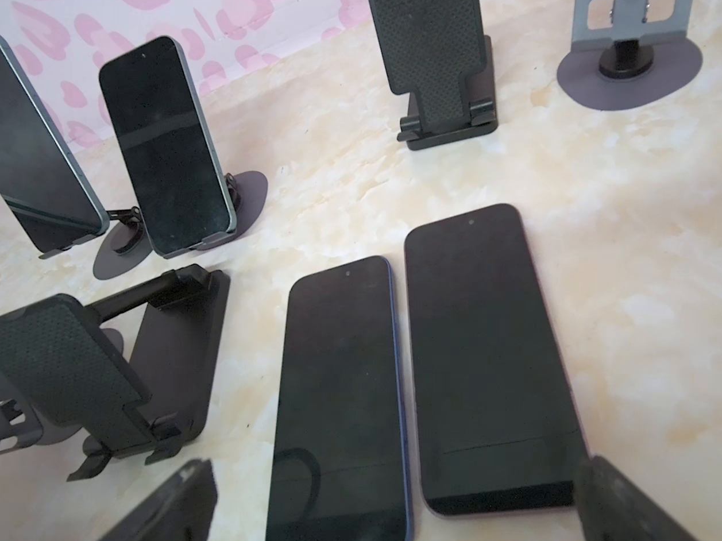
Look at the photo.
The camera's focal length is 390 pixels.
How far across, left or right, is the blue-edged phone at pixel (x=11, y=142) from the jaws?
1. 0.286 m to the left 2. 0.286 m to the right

1

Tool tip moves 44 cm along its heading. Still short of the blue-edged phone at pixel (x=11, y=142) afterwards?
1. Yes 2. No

2

